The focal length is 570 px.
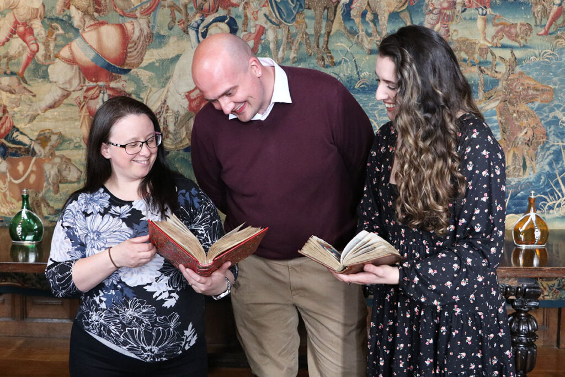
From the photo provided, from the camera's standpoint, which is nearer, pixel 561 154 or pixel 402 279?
pixel 402 279

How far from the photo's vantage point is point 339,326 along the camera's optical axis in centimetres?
312

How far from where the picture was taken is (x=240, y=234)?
2328 mm

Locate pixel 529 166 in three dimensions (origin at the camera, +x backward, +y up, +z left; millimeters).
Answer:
(-4211, 164, -1835)

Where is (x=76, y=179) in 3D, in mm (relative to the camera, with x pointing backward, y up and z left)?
(-4469, 69, 1617)

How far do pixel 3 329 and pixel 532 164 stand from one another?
14.3ft

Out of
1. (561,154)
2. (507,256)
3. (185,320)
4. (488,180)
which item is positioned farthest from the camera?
(561,154)

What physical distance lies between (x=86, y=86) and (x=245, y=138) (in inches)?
77.7

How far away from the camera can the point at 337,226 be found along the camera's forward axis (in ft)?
9.94

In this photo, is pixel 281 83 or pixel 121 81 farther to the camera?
pixel 121 81

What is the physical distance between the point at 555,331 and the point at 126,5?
409cm

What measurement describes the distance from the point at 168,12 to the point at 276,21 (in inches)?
32.1

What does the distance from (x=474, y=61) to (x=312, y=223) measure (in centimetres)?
202

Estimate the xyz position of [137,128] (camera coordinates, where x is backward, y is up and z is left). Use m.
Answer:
(-2.55, 0.27, 0.65)

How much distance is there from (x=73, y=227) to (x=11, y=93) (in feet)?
7.95

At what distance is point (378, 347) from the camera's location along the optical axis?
2.52m

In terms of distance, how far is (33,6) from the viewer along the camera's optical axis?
171 inches

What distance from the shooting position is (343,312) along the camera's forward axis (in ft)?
10.2

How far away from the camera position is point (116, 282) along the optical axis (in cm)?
247

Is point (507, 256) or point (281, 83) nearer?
point (281, 83)

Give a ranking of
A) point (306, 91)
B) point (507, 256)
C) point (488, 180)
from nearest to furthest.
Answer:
1. point (488, 180)
2. point (306, 91)
3. point (507, 256)

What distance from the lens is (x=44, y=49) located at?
435cm

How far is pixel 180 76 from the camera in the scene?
430 cm
